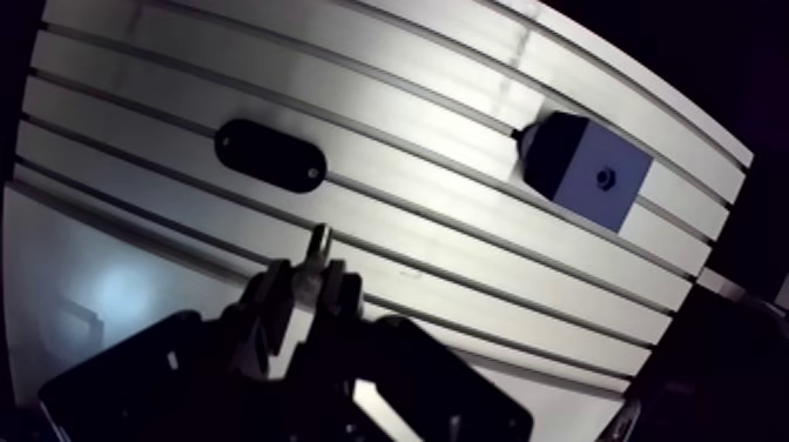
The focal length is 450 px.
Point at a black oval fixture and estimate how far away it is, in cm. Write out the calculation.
Location: (258, 151)
Endpoints: (261, 179), (278, 131)
Size in the image = √((278 - 261)² + (179 - 131)²) = 51 px
Real size ≈ 4.4 cm
Depth = focal length · real size / size in the image = 450 · 4.4 / 51 = 38.8 cm
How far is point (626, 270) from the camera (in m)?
0.446
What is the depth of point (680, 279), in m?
0.455
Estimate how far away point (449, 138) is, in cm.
39.1
